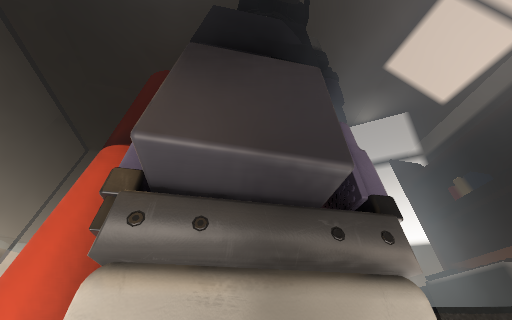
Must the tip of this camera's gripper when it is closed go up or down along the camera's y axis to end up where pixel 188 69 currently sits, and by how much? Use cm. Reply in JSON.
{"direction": "up", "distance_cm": 1.7}

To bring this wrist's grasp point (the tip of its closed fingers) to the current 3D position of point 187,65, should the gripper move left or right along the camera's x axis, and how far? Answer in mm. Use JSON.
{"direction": "left", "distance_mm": 26}

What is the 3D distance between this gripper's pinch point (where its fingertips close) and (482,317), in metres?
1.521

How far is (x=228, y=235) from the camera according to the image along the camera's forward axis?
60 mm

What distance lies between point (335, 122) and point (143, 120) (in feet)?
0.193

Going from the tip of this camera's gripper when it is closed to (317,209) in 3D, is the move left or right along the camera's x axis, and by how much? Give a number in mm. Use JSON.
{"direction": "right", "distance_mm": 21}

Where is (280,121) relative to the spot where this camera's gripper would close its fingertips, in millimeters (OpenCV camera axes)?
(7, 4, -65)

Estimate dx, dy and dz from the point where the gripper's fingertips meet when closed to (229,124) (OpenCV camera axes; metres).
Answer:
(-0.008, 0.006, -0.070)

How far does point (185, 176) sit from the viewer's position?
0.211 feet

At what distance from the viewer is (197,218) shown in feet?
0.202

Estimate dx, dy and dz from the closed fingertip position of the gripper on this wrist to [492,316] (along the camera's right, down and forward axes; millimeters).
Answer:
(1047, 709, 795)

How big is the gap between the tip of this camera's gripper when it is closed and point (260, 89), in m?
0.055

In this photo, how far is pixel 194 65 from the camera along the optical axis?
0.079 meters

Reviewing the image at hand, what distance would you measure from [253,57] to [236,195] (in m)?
0.061

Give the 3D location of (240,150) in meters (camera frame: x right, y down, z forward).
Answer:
(-0.004, -0.003, 0.056)

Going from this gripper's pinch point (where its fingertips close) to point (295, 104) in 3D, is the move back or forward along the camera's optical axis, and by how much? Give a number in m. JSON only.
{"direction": "back", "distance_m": 0.057}

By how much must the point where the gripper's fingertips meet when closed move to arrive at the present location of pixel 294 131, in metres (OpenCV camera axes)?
(0.011, 0.007, -0.067)

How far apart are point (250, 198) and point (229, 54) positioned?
6.2 centimetres

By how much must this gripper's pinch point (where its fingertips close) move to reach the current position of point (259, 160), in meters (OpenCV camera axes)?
(0.001, 0.016, -0.073)

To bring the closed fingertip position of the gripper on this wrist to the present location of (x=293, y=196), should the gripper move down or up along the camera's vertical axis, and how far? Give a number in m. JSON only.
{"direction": "down", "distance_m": 0.028}
